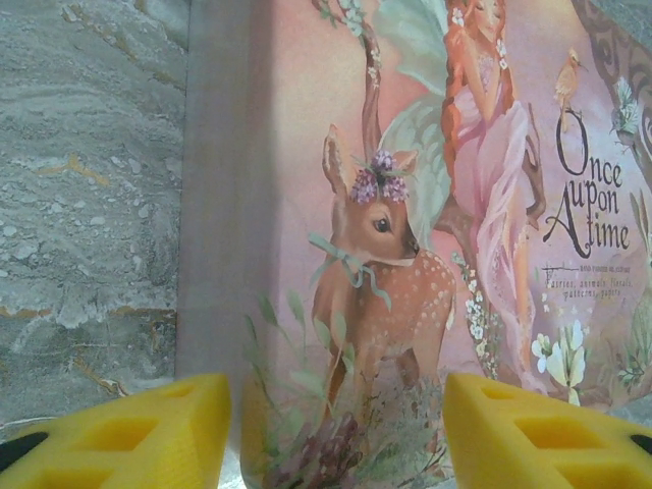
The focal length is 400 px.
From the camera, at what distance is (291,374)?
8.5cm

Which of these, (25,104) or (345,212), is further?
(25,104)

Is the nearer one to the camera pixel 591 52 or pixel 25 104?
pixel 25 104

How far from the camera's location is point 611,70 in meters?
0.18

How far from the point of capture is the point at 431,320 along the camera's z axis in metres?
0.11

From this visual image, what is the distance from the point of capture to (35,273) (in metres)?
0.13

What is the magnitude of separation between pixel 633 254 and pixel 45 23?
0.833ft

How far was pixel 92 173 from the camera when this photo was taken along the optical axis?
0.456 feet

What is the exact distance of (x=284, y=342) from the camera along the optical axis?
0.278ft

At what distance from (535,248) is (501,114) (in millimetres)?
47

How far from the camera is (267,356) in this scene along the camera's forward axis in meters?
0.08

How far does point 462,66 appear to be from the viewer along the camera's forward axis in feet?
0.39

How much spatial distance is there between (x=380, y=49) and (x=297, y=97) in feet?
0.10

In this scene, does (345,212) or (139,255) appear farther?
(139,255)

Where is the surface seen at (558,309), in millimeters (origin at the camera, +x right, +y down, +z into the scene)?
(83, 23, 144)

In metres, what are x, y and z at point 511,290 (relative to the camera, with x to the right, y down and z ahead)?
(0.058, 0.015, 0.128)

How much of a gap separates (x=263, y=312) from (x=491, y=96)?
0.10 m
